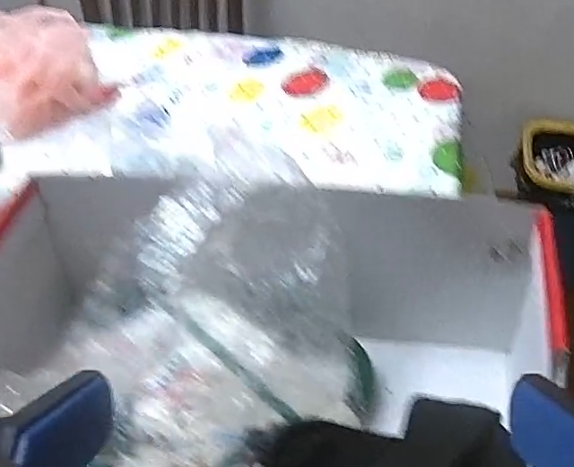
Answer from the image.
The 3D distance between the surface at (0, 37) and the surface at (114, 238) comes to 32 centimeters.
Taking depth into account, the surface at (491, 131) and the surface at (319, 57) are 90 centimeters apart.
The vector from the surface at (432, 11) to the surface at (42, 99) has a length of 95 centimeters.
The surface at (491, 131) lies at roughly 144 centimeters from the camera.
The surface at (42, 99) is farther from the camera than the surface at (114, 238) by 20 centimeters.
